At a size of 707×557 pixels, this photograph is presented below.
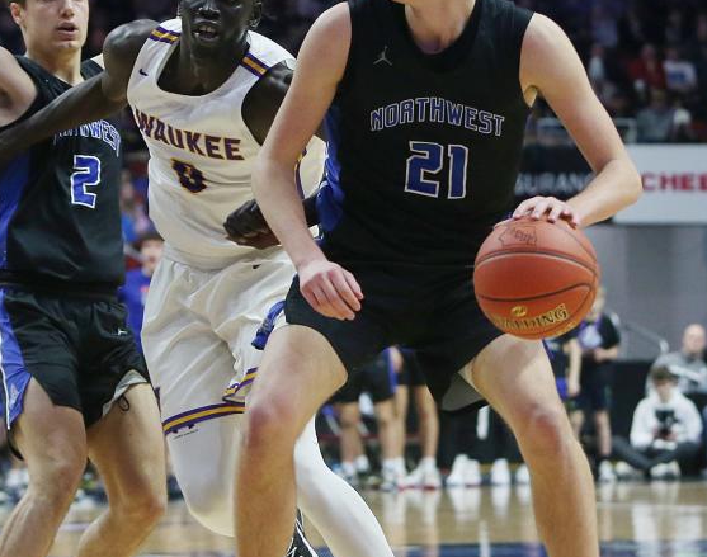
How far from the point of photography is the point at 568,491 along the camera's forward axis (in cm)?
432

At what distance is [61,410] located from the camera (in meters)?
5.05

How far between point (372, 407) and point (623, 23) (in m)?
10.4

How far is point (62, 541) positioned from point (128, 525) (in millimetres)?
5262

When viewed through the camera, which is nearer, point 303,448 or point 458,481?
point 303,448

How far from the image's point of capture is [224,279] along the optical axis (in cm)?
548

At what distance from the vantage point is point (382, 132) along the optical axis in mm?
4498

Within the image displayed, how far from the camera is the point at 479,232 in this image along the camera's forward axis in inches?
180

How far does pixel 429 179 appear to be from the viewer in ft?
14.7

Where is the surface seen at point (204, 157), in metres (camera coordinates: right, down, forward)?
(-0.43, -0.35, 5.32)

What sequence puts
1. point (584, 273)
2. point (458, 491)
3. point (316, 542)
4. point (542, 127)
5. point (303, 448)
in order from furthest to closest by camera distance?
1. point (542, 127)
2. point (458, 491)
3. point (316, 542)
4. point (303, 448)
5. point (584, 273)

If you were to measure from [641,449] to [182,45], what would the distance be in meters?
12.2

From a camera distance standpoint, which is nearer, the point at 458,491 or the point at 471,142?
the point at 471,142

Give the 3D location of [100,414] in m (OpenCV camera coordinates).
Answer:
(-0.72, 0.39, 5.28)

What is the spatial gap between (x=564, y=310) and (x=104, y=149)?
73.3 inches

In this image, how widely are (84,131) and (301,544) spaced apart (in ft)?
4.47

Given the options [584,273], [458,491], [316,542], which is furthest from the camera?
[458,491]

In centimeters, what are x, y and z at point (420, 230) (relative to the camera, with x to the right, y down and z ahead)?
(16, -12, 455)

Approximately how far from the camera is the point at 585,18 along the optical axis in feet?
83.4

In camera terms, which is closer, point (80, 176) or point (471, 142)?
point (471, 142)

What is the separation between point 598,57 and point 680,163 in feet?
11.8

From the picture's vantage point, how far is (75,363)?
522cm

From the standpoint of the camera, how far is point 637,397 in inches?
723
